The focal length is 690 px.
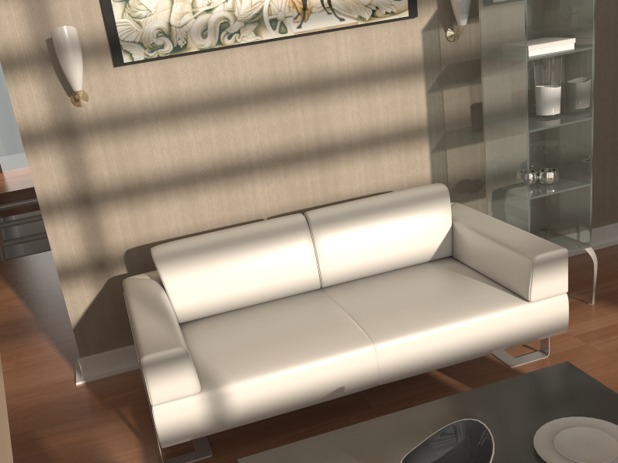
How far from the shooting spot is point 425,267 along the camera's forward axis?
3.31 meters

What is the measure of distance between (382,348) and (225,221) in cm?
120

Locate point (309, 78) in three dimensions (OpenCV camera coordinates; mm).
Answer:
(0, -762, 3470)

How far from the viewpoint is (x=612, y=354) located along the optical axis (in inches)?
123

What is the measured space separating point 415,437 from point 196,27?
2.09 m

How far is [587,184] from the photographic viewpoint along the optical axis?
11.2ft

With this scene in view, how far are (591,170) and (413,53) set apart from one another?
1051 mm

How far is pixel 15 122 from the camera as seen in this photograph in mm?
9456

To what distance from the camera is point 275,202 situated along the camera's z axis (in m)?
3.58

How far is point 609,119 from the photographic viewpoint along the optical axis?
4123mm

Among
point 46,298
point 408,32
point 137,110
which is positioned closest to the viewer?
point 137,110

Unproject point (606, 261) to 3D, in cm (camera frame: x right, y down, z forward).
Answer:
(173, 18, 410)

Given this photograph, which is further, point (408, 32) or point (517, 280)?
point (408, 32)

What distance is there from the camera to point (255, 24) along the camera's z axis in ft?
10.8

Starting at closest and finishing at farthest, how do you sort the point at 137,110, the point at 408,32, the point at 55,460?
the point at 55,460
the point at 137,110
the point at 408,32

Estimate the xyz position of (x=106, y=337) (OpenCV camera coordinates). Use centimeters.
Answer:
(-104, 55, 348)

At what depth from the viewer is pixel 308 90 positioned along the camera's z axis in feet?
11.4

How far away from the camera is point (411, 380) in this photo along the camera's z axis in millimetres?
3118

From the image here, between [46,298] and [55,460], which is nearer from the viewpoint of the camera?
[55,460]

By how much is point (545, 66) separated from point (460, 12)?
0.50 meters

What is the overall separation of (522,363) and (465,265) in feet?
1.69

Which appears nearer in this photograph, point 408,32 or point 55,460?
point 55,460

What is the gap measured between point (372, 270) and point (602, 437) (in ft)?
4.57
